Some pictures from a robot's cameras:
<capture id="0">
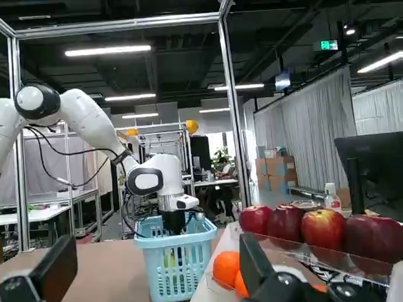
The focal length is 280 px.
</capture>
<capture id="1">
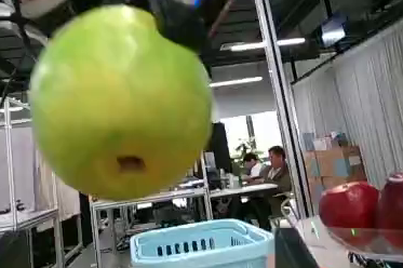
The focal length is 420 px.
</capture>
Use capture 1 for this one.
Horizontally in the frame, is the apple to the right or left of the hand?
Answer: left
